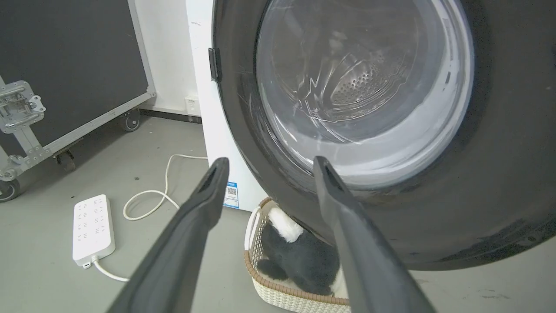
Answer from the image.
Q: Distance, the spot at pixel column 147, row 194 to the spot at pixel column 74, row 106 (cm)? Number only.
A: 43.6
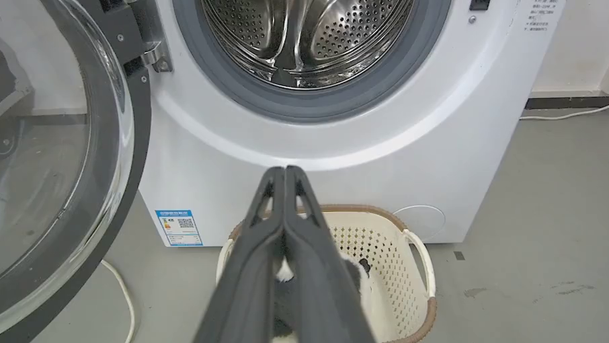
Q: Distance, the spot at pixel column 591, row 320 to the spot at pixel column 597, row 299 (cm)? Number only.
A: 5.2
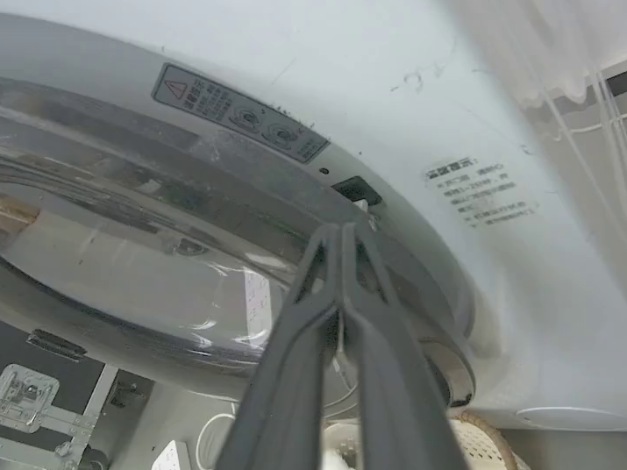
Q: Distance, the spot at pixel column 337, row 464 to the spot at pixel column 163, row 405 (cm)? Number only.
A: 81.1
